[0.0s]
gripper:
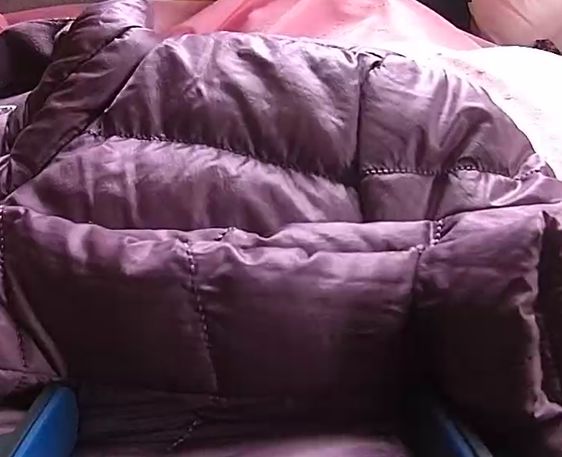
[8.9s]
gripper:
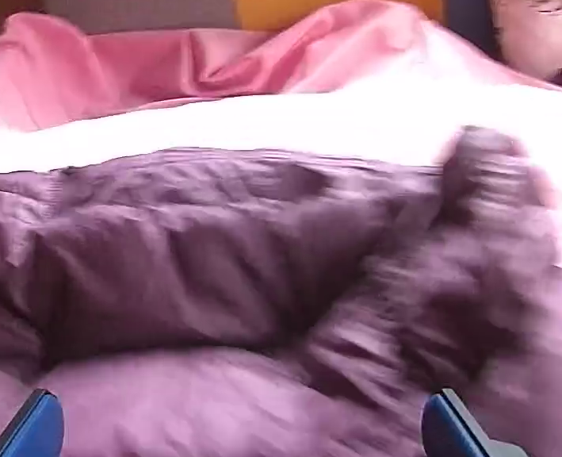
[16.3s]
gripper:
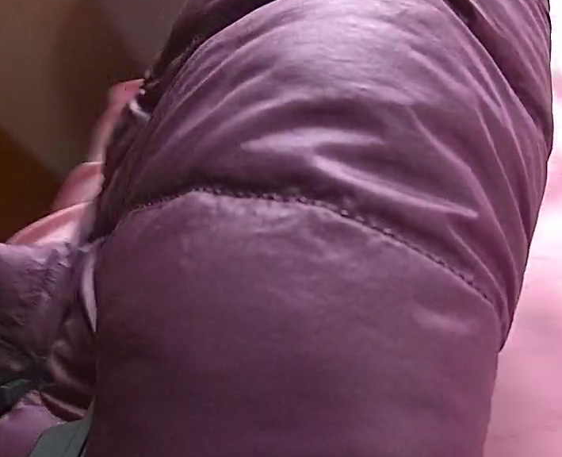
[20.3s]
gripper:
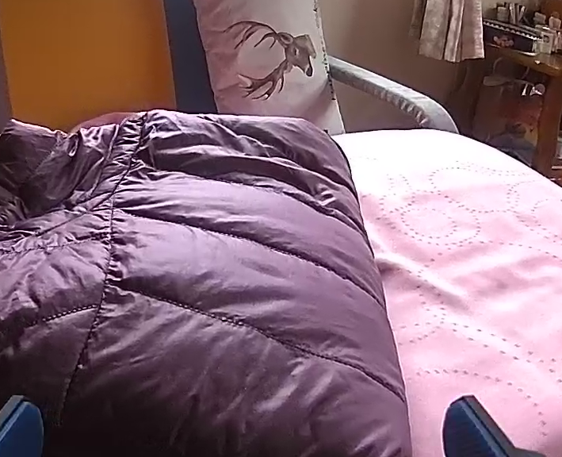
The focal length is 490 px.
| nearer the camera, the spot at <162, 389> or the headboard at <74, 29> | the spot at <162, 389> |
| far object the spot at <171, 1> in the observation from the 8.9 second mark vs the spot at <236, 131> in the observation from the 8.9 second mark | the spot at <171, 1> in the observation from the 8.9 second mark |
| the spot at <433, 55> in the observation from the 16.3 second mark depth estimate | 0.101 m |
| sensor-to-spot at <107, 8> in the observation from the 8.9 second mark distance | 0.834 m |
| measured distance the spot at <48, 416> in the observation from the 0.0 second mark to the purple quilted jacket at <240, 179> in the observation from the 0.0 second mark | 0.088 m |
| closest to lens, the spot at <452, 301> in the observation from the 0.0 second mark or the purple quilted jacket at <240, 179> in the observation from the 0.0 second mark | the spot at <452, 301> in the observation from the 0.0 second mark |
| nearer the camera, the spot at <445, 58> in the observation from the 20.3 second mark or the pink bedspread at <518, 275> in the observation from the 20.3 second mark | the pink bedspread at <518, 275> in the observation from the 20.3 second mark |
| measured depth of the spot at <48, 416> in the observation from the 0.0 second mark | 0.081 m |
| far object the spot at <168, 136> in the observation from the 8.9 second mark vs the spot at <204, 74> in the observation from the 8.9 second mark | the spot at <204, 74> in the observation from the 8.9 second mark |
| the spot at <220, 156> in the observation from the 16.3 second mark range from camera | 0.093 m |
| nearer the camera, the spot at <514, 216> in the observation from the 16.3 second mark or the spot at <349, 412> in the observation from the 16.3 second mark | the spot at <349, 412> in the observation from the 16.3 second mark |
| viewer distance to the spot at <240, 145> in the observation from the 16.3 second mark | 0.092 m |
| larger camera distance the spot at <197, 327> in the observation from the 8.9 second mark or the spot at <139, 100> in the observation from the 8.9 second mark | the spot at <139, 100> in the observation from the 8.9 second mark |
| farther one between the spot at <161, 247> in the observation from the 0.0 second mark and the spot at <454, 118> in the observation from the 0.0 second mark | the spot at <454, 118> in the observation from the 0.0 second mark |
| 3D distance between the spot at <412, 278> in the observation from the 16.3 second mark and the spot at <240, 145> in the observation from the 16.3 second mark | 0.040 m |
